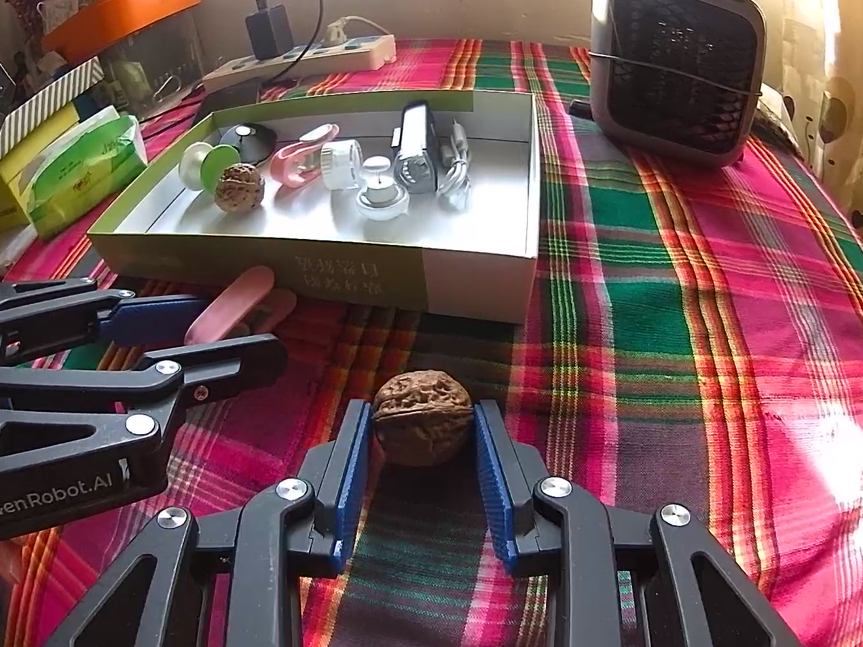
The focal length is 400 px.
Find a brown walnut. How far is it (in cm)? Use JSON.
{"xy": [422, 427], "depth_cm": 10.8}
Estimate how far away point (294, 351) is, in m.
0.152
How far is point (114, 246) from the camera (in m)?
0.175
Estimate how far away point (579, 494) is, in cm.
7.4
